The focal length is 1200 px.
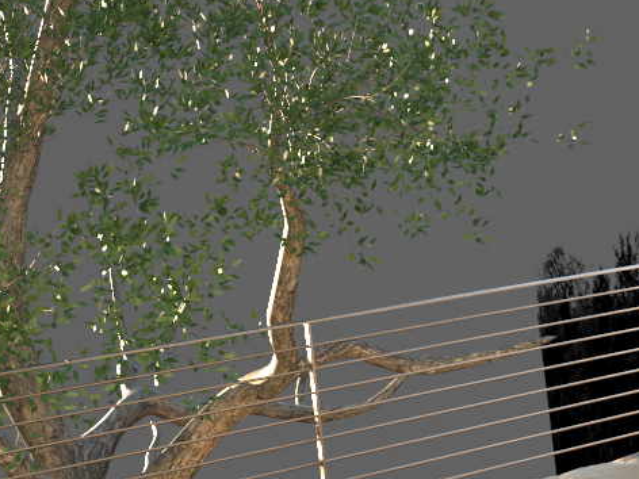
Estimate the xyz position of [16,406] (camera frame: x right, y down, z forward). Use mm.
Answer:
(-2818, 1549, 11998)

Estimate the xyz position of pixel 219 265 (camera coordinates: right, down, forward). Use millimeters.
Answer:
(-586, 150, 7373)

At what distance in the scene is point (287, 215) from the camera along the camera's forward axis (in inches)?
367

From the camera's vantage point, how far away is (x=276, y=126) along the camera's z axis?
6.36 meters

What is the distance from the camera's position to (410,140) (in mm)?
8229

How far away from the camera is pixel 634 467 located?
244cm

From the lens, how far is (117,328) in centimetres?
780

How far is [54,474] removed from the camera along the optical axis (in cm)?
1195

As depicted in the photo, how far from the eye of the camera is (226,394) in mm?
10881

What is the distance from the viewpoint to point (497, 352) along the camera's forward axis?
11.8 metres

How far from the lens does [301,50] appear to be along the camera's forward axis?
7.86 meters
